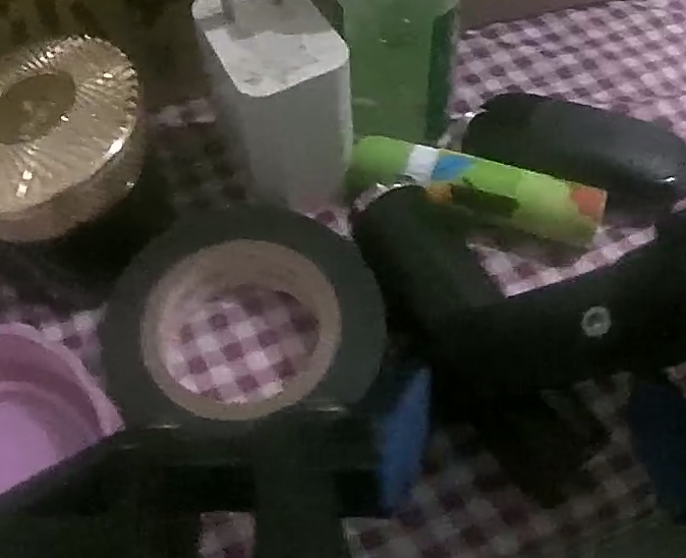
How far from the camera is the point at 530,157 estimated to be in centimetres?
19.2

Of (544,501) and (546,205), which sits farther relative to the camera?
(546,205)

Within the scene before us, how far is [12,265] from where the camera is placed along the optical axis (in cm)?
19.4

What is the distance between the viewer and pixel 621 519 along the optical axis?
0.506 feet

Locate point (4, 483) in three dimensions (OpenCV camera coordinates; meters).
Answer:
(-0.079, 0.047, 0.157)

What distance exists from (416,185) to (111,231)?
0.250 ft

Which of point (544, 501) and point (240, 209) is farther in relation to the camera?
point (240, 209)

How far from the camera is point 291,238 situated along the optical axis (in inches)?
7.02

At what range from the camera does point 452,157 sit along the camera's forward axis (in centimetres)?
18.8

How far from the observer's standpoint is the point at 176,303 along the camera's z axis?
7.01 inches

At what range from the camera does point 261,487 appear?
90 mm

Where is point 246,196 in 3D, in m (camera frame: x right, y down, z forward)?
(-0.026, -0.022, 0.204)

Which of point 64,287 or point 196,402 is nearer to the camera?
point 196,402

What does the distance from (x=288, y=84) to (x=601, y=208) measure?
0.265 ft

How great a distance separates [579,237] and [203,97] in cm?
12.0

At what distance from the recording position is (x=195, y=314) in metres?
0.185

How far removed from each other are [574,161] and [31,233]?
0.444 ft

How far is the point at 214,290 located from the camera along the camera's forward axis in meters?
0.186

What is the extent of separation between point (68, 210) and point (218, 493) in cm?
8.7

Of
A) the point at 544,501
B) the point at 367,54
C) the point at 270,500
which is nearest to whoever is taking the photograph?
the point at 270,500

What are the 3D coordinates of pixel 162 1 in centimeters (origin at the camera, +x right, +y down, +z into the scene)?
(-5.2, -7.2, 19.2)

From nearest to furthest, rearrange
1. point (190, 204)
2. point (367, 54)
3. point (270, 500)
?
point (270, 500) → point (367, 54) → point (190, 204)
